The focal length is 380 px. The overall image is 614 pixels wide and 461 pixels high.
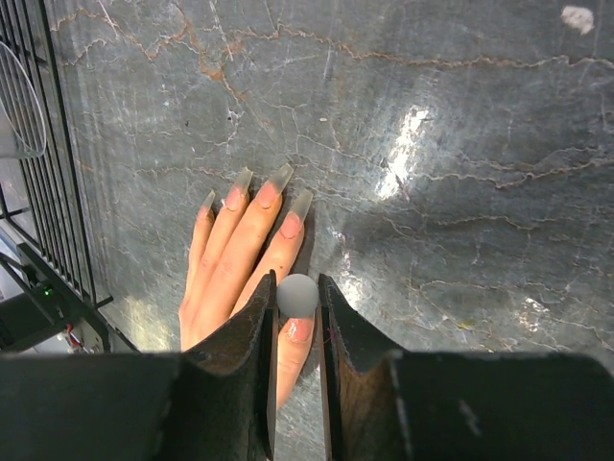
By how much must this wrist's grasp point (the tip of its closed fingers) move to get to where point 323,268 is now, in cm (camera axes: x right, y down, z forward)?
(1.1, -0.4, 2.6)

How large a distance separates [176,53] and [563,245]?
181mm

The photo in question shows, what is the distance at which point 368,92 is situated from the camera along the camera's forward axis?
13.0cm

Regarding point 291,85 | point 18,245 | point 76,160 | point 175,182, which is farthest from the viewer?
point 18,245

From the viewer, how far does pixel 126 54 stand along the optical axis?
20.5 centimetres

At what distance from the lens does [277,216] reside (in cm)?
17.9

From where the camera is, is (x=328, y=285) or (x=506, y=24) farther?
(x=328, y=285)

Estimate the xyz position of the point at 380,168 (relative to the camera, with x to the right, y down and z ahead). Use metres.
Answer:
(0.028, -0.023, 0.138)

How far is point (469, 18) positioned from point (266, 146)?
93 mm

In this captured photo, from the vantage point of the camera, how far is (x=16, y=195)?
411 mm

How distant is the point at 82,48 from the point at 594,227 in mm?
277

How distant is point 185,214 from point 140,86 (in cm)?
7.6

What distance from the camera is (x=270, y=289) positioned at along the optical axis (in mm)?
127

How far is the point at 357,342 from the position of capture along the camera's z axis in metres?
0.083

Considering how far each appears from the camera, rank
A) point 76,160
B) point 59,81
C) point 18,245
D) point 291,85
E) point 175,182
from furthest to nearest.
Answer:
point 18,245, point 76,160, point 59,81, point 175,182, point 291,85

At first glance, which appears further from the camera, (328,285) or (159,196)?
(159,196)

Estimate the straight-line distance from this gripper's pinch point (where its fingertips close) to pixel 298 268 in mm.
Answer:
36

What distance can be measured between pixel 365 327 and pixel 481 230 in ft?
0.194

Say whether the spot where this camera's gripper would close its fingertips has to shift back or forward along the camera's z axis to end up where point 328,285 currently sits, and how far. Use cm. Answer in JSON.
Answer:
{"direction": "back", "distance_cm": 1.9}

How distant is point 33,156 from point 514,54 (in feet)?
1.109

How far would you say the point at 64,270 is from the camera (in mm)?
376

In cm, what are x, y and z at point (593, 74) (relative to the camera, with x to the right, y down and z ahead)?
(7.2, -3.9, 9.3)

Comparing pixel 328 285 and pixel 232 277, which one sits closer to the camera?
pixel 328 285

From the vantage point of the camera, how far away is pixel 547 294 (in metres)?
0.119

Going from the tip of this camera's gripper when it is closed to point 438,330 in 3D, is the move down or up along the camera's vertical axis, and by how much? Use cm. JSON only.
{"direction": "down", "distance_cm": 1.9}

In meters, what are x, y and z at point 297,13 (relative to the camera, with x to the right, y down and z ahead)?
(-0.003, -0.079, 0.135)

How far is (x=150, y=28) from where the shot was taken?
186mm
